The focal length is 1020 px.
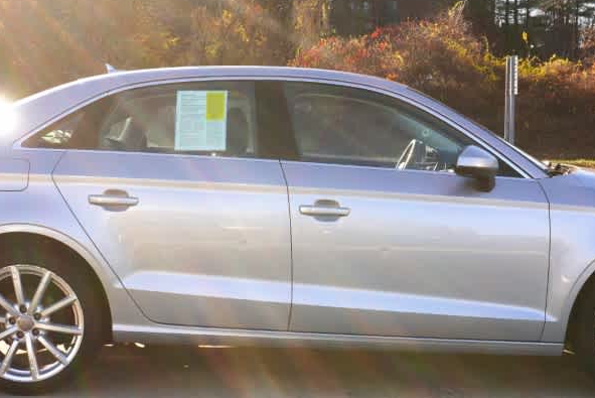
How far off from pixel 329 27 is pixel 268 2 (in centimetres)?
559

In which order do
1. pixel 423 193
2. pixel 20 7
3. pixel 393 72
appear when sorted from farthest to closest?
1. pixel 20 7
2. pixel 393 72
3. pixel 423 193

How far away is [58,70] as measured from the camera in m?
47.5

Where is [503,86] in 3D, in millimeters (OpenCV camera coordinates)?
(8000, -4369, 39420)

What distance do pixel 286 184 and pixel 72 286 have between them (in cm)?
120

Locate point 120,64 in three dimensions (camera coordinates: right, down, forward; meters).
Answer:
(-8.28, -6.26, 47.99)

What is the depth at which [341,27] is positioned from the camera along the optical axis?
69.6m

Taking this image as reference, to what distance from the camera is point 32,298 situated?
519 centimetres

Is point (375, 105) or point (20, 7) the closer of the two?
point (375, 105)

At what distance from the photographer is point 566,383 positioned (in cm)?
561

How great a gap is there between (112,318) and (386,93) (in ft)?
6.01

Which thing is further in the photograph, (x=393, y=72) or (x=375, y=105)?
(x=393, y=72)

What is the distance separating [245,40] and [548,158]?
17.4 metres

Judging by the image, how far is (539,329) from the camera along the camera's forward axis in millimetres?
5101

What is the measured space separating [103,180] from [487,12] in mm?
76523

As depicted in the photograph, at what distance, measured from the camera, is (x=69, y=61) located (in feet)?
155

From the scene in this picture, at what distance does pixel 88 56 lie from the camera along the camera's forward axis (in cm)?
4693

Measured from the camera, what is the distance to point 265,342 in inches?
203

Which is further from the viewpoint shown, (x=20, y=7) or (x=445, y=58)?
(x=20, y=7)

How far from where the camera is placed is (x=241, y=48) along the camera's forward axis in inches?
1863

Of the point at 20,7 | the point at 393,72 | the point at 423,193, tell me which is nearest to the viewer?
the point at 423,193

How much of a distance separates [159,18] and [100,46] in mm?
3530

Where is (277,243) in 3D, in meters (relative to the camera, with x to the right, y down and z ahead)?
(-0.10, 0.22, 5.04)
